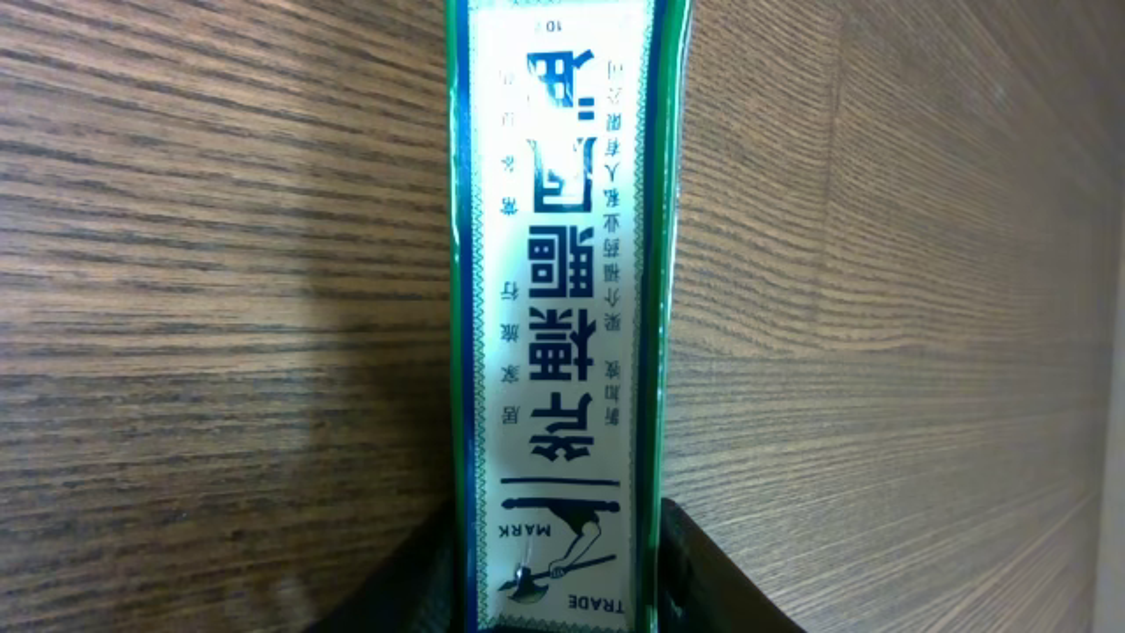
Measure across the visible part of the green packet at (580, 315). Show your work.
Physical span ≈ 2.8 cm
Edges: (452, 315), (668, 315)
Span in the image = 668 − 452 = 216 px
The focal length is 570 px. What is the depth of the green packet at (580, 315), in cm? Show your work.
Distance from the camera = focal length × physical span / span in the image = 570 × 2.8 / 216 = 7.4 cm
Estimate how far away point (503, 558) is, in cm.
7.6
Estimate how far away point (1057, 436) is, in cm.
35.7
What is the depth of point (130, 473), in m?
0.07
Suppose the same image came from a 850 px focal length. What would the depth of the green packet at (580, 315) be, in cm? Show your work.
Distance from the camera = focal length × physical span / span in the image = 850 × 2.8 / 216 = 11.0 cm
